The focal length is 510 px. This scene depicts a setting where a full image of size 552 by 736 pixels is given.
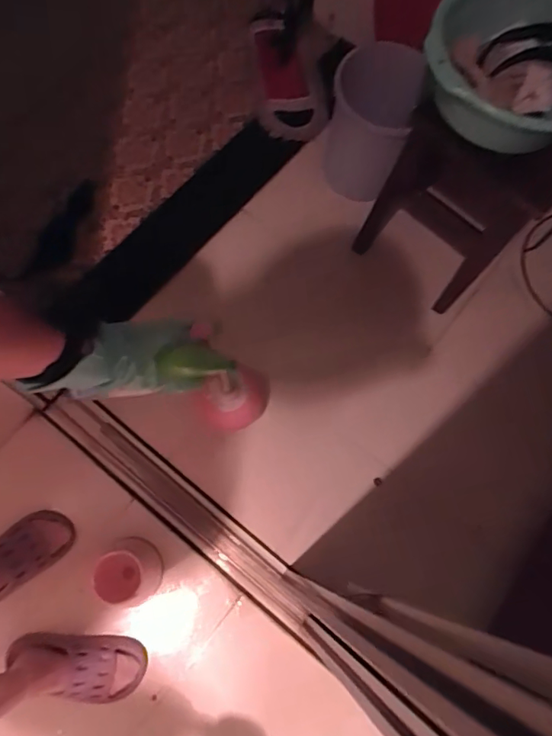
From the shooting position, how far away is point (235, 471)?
1.18m

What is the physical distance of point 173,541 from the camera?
3.555 feet

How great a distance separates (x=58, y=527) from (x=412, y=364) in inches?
34.00

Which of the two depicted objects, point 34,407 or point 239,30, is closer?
point 34,407

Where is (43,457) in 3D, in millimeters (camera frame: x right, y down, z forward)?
(-521, 202, 1123)

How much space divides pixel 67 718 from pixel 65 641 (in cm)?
13.7

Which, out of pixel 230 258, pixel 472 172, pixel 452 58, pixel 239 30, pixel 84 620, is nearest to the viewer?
pixel 452 58

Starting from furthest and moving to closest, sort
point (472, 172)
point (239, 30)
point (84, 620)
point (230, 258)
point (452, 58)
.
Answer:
1. point (239, 30)
2. point (230, 258)
3. point (472, 172)
4. point (84, 620)
5. point (452, 58)

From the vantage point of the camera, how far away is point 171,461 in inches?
43.49

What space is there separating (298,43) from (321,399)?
3.495 feet

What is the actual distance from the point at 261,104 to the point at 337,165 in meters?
0.46

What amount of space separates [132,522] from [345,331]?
63.5 cm

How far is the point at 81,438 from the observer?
112.3cm

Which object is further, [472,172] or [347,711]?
[472,172]

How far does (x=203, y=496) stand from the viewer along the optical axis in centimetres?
108.6

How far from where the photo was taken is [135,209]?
4.329ft

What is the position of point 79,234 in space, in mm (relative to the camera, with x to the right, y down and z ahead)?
(-508, -341, 1322)

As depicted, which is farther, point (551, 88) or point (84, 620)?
point (84, 620)

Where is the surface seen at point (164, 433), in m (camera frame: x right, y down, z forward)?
(-0.244, 0.145, 1.107)

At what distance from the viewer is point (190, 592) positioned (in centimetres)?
106.8

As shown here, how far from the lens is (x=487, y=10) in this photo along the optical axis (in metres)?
0.91

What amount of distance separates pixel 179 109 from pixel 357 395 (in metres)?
0.96

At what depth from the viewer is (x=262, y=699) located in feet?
3.32
